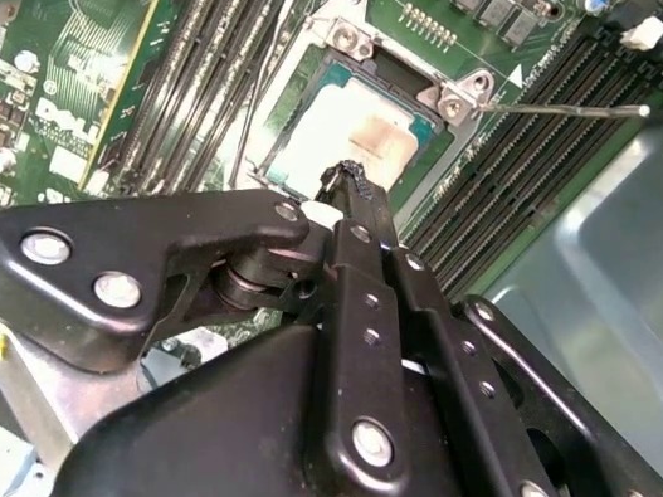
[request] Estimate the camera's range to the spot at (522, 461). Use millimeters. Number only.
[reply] 76
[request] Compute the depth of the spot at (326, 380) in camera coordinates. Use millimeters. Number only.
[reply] 73
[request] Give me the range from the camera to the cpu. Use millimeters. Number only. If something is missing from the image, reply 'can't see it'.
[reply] 186
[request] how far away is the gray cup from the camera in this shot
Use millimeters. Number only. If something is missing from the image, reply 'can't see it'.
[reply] can't see it
